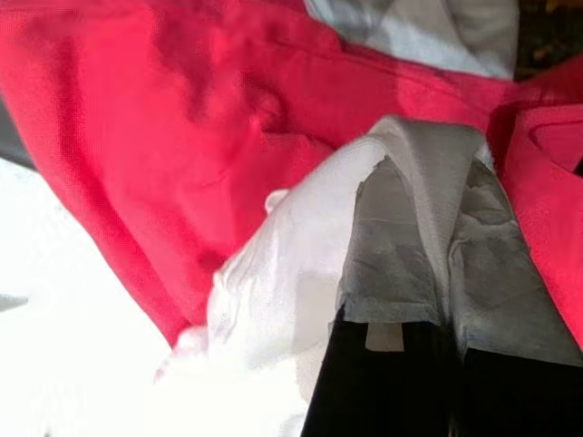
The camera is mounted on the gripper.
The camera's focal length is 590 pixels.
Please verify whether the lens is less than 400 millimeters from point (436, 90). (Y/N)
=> Y.
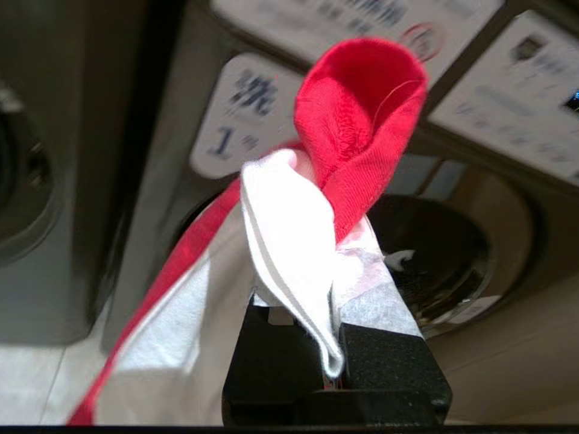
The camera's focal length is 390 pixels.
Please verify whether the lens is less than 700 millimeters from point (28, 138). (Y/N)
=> Y.
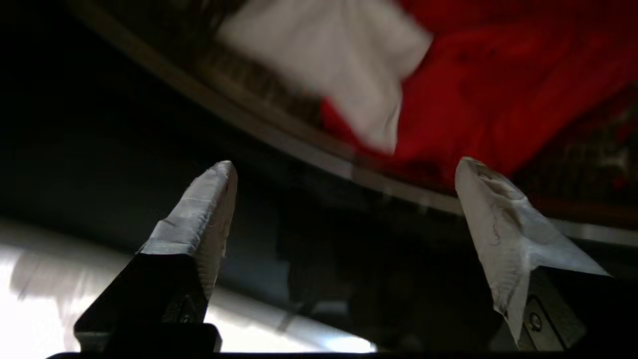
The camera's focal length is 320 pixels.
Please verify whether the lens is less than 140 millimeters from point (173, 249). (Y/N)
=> Y.
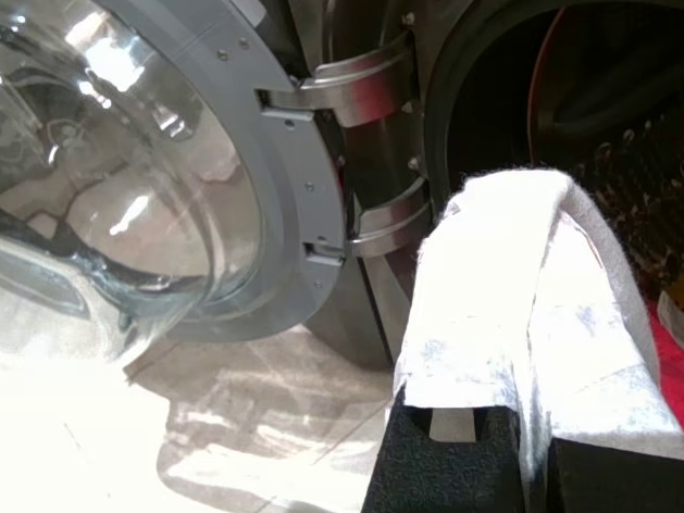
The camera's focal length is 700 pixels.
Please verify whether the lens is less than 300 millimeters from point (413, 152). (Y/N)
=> N.
